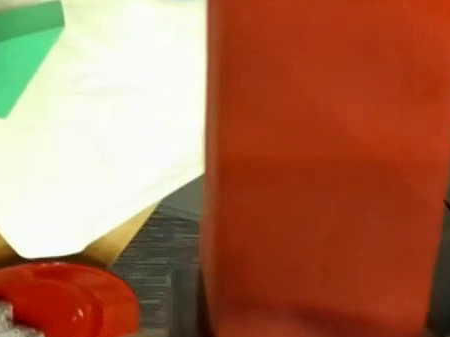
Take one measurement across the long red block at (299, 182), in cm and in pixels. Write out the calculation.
Physical span ≈ 3.8 cm
Edge pixels: (207, 179), (446, 187)
Span in pixels = √((446 − 207)² + (187 − 179)²) = 239 px
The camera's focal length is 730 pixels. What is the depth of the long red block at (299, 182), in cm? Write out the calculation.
Distance from the camera = focal length × physical span ÷ span in pixels = 730 × 3.8 ÷ 239 = 11.6 cm
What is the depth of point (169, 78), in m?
0.500
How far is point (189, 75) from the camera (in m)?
0.500
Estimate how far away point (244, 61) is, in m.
0.113
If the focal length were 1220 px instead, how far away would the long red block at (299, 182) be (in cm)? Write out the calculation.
Distance from the camera = focal length × physical span ÷ span in pixels = 1220 × 3.8 ÷ 239 = 19.4 cm
